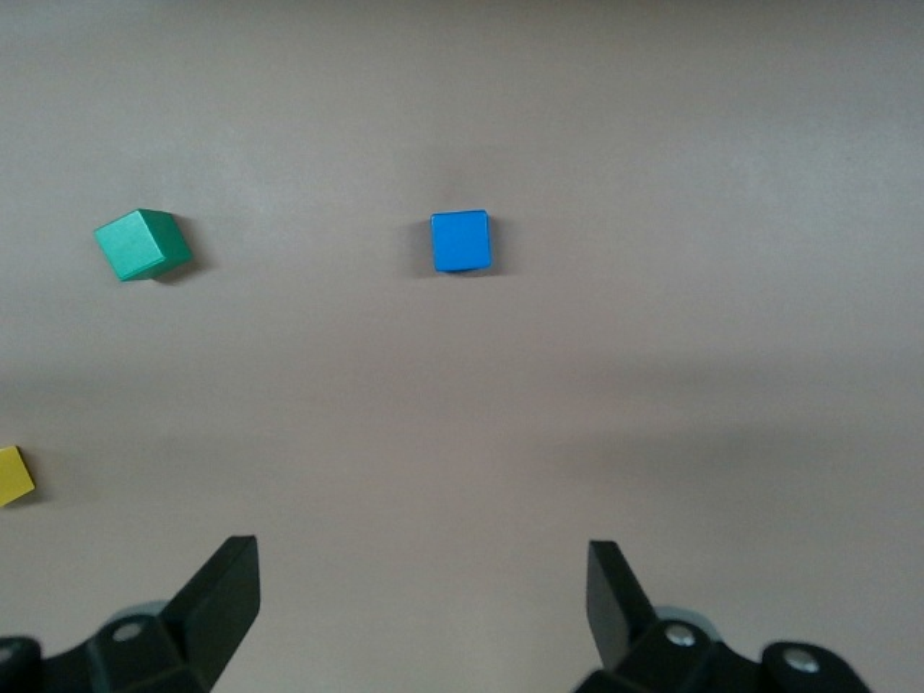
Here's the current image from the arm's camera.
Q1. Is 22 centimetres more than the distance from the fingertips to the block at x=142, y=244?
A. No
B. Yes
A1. A

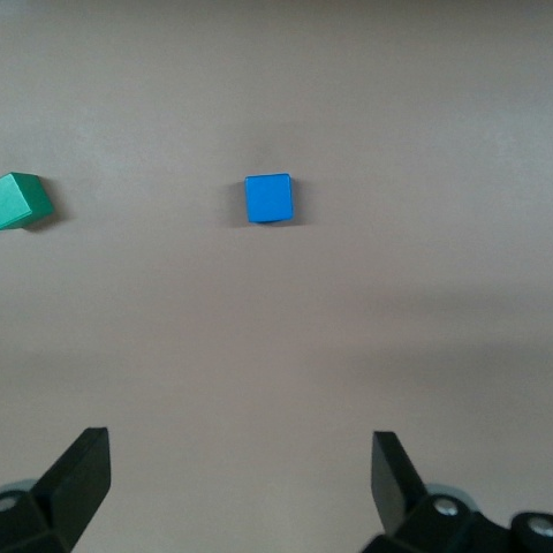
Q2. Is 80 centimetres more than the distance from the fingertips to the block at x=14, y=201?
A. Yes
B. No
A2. A

